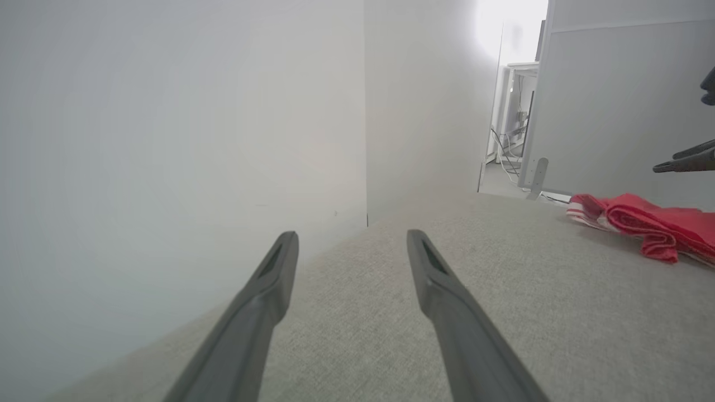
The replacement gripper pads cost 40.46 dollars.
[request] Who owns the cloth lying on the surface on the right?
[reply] Can't tell from the photo
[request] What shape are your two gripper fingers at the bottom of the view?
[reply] Long and tapered
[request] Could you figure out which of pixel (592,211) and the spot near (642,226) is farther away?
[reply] pixel (592,211)
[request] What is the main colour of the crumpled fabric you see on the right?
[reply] Red
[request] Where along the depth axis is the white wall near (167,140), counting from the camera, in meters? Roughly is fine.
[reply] around 0.32 m
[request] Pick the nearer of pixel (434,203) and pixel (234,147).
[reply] pixel (234,147)
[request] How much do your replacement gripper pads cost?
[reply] 40.46 dollars
